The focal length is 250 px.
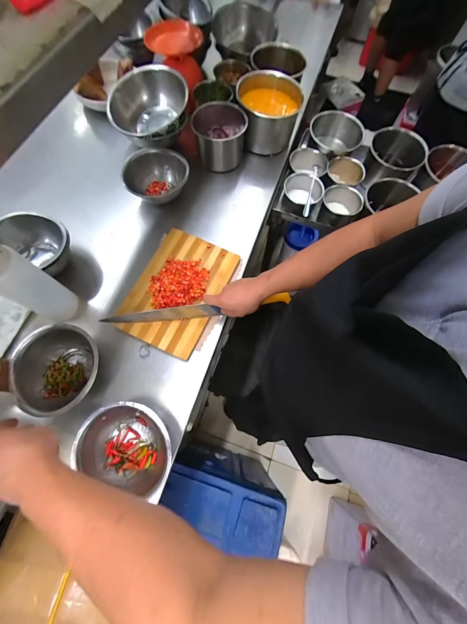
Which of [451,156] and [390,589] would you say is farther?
[451,156]

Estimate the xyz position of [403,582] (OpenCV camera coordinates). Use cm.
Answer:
(10.1, 16.0, 14.7)

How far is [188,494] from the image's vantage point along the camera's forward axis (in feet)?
2.365

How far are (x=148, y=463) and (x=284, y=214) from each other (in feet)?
2.522

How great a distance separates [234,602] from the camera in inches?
7.58

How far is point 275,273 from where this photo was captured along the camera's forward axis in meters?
0.466

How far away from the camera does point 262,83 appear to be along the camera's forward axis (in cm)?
78.5

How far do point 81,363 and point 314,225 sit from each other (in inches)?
29.94

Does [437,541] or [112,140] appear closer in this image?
[437,541]

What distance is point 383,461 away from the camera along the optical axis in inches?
7.55

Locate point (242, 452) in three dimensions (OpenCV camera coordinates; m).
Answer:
(0.046, 0.699, 1.238)

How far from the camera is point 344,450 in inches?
8.99

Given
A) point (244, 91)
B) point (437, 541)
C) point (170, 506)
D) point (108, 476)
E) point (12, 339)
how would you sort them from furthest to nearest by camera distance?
point (244, 91)
point (170, 506)
point (12, 339)
point (108, 476)
point (437, 541)

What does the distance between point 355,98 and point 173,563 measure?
261.3 centimetres

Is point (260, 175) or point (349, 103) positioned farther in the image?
point (349, 103)

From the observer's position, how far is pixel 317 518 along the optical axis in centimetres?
111.1

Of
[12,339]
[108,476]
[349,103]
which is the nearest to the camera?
[108,476]

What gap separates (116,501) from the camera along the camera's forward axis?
0.269 meters

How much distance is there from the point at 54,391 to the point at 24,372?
0.226 feet

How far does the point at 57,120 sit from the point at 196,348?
0.870 metres

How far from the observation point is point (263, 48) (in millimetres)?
875

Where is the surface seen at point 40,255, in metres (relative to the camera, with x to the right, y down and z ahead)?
(-0.480, -0.140, 0.618)

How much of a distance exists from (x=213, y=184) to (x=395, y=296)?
0.655 m
